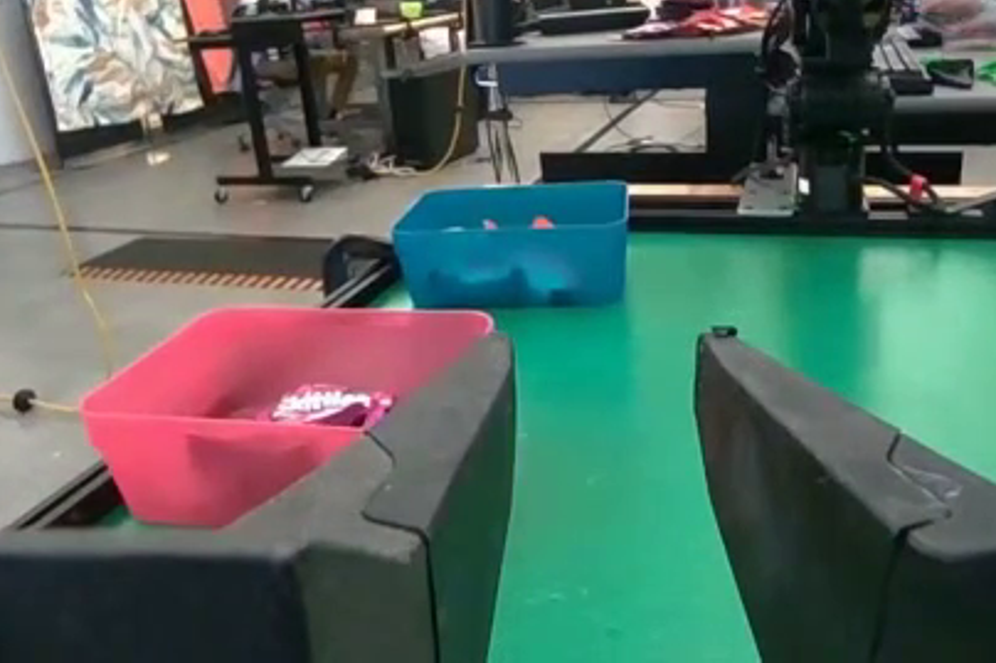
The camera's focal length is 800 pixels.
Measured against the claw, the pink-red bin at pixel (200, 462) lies left.
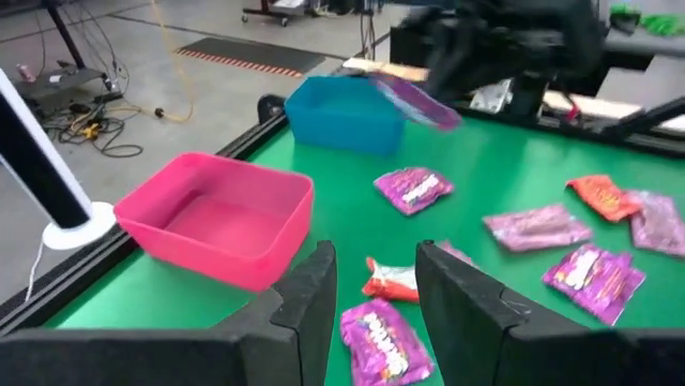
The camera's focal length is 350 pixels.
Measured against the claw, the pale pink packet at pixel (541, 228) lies right.
